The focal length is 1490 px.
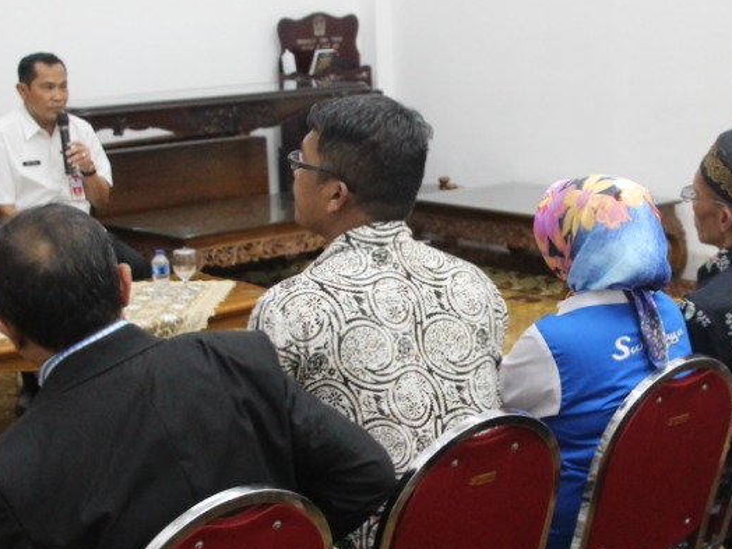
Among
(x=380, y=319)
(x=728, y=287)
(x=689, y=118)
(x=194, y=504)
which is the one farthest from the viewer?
(x=689, y=118)

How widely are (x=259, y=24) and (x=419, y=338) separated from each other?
5.66m

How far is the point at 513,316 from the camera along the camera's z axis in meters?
6.49

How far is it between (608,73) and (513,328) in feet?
5.79

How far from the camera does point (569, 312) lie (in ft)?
8.96

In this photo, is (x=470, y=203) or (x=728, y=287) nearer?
(x=728, y=287)

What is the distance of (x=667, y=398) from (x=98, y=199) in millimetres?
3705

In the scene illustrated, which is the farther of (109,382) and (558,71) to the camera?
(558,71)

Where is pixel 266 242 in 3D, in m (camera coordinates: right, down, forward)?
(-0.46, -0.15, 7.08)

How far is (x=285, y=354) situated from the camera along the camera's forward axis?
2.54 metres

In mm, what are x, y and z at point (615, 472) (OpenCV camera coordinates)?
(421, 336, 2505)

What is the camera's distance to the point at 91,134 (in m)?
6.05

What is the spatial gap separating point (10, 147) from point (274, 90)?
2093mm

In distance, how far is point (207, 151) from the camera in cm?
775

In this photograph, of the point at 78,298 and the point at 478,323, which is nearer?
the point at 78,298

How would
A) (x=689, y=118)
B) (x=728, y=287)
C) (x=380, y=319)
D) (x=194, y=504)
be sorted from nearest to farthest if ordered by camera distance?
(x=194, y=504) < (x=380, y=319) < (x=728, y=287) < (x=689, y=118)

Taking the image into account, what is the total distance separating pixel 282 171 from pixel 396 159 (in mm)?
5473

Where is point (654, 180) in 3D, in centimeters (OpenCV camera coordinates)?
(142, -46, 726)

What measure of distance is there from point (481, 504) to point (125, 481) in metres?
0.59

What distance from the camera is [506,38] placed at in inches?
309

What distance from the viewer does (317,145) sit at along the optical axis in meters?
2.72

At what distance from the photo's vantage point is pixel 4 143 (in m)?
5.72

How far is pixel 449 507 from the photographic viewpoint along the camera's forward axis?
7.51 feet
